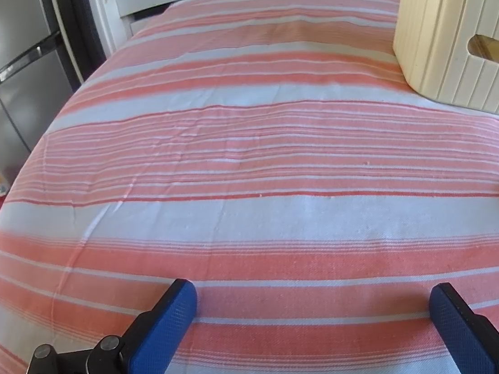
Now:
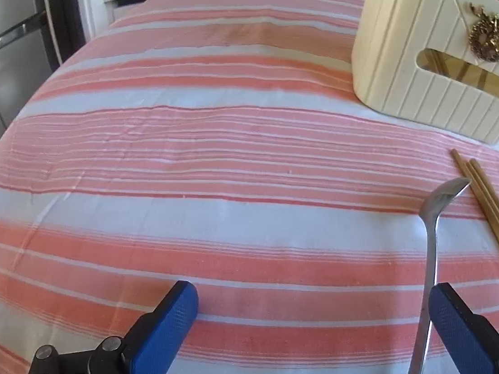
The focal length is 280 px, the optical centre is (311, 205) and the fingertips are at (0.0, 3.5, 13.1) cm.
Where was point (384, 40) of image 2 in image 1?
[435, 29]
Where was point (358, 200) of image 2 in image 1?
[440, 186]
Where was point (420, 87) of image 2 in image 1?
[472, 73]
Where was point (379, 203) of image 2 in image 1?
[460, 188]
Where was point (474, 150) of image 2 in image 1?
out of view
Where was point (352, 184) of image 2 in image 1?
[429, 172]
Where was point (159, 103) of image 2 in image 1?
[210, 103]
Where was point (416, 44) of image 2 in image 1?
[466, 32]
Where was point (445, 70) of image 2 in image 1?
[489, 56]
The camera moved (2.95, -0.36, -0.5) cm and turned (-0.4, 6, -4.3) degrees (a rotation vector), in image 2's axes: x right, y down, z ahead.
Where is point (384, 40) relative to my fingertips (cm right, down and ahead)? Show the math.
Same point in image 1: (435, 29)
Lens distortion: too large to triangulate
Depth ≈ 17.0 cm
Right of the camera ≈ 5.2 cm
Down from the camera ≈ -11.8 cm
Offset = (right, down, depth) − fingertips = (5.2, -11.8, 17.0) − (0.0, 3.5, 13.1) = (5.2, -15.3, 3.9) cm
Between the fingers? no
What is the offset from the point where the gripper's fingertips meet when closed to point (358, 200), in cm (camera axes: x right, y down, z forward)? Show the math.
Same point in image 1: (440, 186)
Lens distortion: too large to triangulate
Depth ≈ 15.6 cm
Right of the camera = (x − centre x) × depth ÷ focal length = (358 − 311) × 15.6 ÷ 280 = 2.6 cm
Down from the camera = (y − centre y) × depth ÷ focal length = (200 − 205) × 15.6 ÷ 280 = -0.3 cm
Offset = (right, down, depth) − fingertips = (2.6, -0.3, 15.6) − (0.0, 3.5, 13.1) = (2.6, -3.8, 2.5) cm
Between the fingers? no
